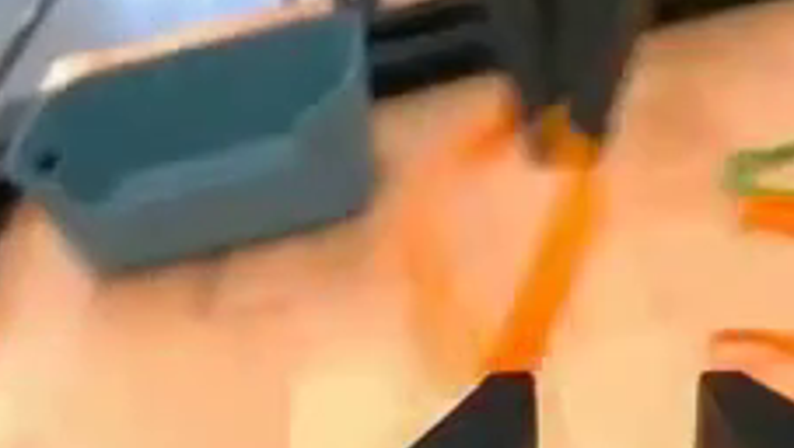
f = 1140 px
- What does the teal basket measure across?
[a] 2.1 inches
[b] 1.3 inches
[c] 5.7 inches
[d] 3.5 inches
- [c] 5.7 inches
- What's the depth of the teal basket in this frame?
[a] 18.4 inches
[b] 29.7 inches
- [a] 18.4 inches
